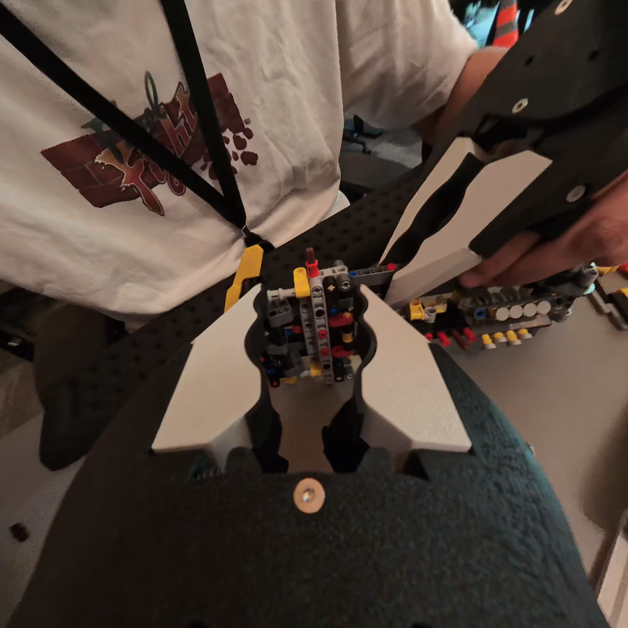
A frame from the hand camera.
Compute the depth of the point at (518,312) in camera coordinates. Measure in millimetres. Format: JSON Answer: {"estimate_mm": 158}
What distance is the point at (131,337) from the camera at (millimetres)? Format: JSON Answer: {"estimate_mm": 275}
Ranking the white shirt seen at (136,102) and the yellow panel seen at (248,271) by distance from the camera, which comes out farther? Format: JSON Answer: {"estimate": "white shirt"}
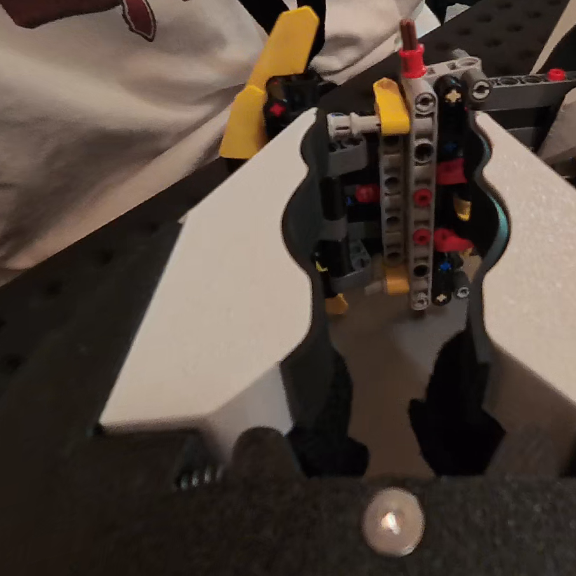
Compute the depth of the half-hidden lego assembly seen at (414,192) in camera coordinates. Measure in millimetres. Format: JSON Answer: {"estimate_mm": 147}
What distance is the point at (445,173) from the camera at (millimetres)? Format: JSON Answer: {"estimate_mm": 148}
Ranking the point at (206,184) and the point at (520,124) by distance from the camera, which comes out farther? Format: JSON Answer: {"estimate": "point at (206,184)"}
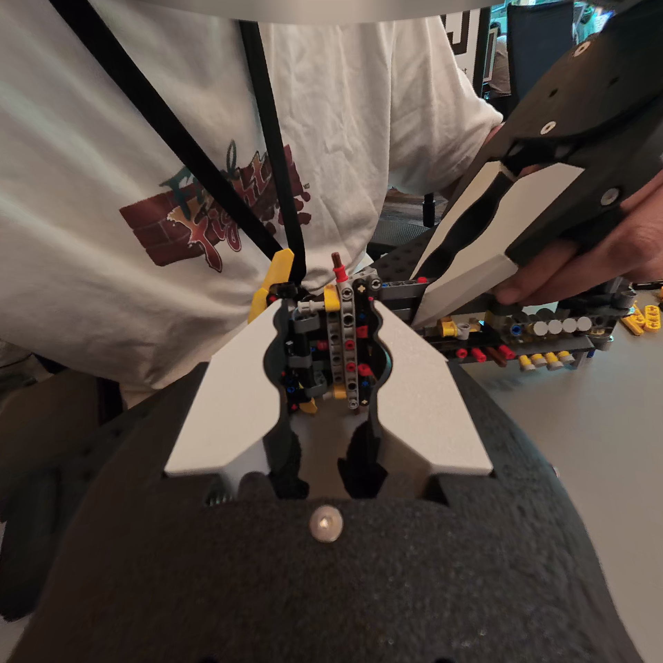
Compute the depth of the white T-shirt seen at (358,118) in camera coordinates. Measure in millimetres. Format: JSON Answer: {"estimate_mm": 274}
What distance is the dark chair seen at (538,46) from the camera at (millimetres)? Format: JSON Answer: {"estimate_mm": 1000}
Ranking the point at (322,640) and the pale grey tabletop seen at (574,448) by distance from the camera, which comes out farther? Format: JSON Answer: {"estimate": "pale grey tabletop seen at (574,448)"}
